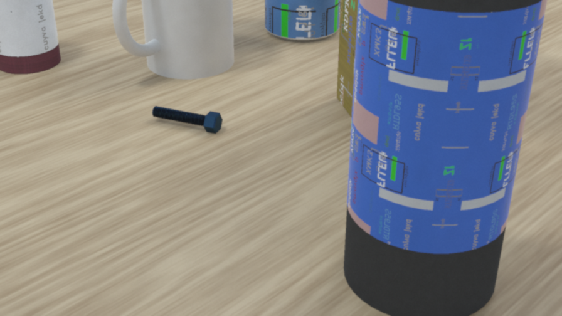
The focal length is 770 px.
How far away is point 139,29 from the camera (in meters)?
0.69

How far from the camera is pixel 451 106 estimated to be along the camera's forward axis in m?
0.30

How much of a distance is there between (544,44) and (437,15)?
16.39 inches

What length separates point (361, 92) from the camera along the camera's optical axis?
0.33m

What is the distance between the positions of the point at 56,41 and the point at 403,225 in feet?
1.25

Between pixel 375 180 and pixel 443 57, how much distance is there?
2.64 inches

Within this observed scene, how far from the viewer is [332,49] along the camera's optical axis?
652 millimetres

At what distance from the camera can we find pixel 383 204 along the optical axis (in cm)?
33.8

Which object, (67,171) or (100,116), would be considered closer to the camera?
(67,171)

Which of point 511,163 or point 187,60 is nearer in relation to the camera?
point 511,163

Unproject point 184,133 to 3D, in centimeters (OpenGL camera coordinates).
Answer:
(-6.5, 1.6, -52.0)

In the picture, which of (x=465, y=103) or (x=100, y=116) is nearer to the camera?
(x=465, y=103)

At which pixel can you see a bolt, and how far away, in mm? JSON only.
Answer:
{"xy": [190, 118], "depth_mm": 523}

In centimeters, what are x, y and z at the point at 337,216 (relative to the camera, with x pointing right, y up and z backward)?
(3.2, -3.3, -43.5)

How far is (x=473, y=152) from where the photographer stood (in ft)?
1.03

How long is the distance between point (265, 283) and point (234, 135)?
15.7 centimetres

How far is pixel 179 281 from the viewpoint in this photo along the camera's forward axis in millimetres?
385

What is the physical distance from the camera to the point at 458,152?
31.4cm
